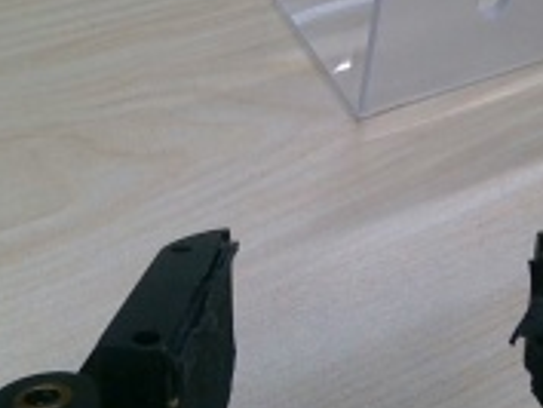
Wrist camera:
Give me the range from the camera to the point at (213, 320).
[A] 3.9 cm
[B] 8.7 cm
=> B
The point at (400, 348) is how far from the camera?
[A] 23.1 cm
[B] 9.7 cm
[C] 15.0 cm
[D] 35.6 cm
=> C
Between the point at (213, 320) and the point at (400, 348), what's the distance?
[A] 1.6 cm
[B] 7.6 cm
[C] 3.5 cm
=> B
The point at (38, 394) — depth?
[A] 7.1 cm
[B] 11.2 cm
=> A
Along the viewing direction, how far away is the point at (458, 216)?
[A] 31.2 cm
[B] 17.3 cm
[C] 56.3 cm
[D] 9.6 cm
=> B
